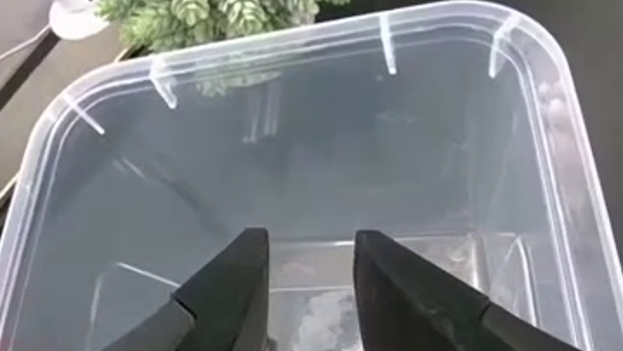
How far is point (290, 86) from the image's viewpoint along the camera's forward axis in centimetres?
20.8

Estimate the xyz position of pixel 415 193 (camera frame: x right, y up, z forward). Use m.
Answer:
(0.049, -0.009, 0.274)

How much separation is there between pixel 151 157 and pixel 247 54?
7.6cm

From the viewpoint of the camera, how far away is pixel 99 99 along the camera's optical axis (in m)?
0.208

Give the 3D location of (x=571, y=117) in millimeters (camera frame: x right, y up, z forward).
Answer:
(70, 16, 159)

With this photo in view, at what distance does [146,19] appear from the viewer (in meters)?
0.284

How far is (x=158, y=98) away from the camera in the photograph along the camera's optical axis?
8.40 inches

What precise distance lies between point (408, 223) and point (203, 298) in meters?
0.233

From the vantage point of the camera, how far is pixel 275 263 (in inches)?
12.83

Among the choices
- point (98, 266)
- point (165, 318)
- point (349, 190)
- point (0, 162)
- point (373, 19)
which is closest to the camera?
point (165, 318)

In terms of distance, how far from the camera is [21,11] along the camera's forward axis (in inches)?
74.86

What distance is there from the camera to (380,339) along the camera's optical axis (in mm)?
90

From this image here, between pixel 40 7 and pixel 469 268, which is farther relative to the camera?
pixel 40 7

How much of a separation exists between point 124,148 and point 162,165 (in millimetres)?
25

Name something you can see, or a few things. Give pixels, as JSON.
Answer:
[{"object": "open bin", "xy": [533, 157]}]

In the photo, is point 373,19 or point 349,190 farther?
point 349,190

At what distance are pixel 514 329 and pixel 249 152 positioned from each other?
186mm

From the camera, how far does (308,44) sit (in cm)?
19.3
